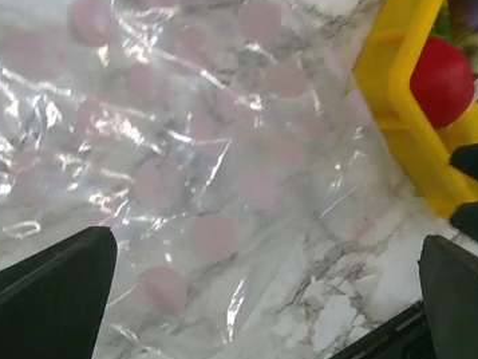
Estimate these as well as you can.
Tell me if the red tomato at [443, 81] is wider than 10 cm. No.
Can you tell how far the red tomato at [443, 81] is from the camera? Approx. 39.8 cm.
